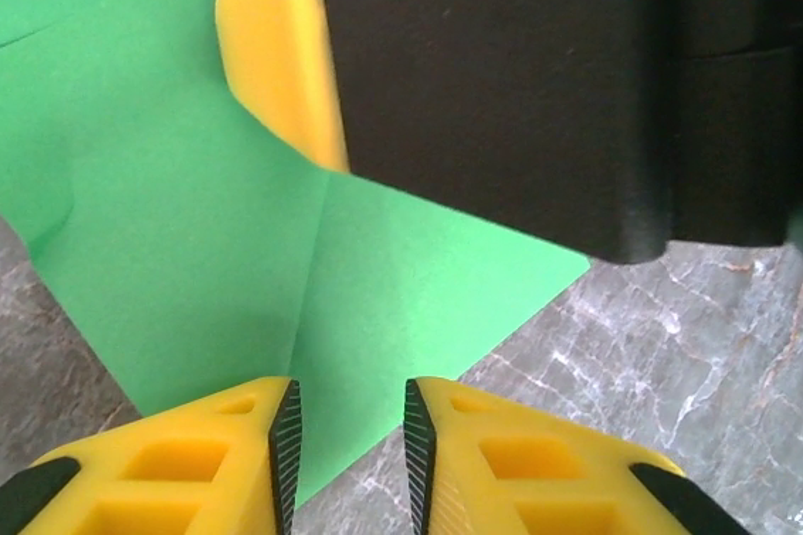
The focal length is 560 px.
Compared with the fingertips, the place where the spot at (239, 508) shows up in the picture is lower.
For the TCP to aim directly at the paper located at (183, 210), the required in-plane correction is 1 inch to the left and 1 inch up.
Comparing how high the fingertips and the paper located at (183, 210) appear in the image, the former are lower.
